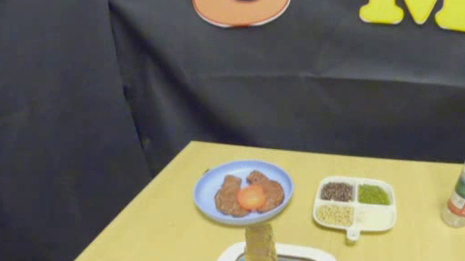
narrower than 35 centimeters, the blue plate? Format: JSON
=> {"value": true}
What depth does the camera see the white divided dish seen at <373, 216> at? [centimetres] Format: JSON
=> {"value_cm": 49.7}
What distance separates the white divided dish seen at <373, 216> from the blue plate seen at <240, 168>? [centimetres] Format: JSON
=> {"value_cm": 31.9}
